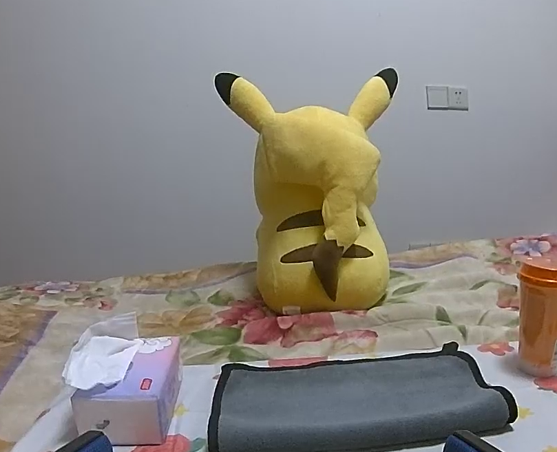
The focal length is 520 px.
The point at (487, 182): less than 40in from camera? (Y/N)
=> N.
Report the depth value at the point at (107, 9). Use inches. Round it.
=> 67in.
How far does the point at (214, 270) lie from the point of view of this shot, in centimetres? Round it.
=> 113cm.
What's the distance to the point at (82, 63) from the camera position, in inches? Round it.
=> 68in.
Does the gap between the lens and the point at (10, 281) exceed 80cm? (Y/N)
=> Y.
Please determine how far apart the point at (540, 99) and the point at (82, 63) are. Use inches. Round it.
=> 69in.
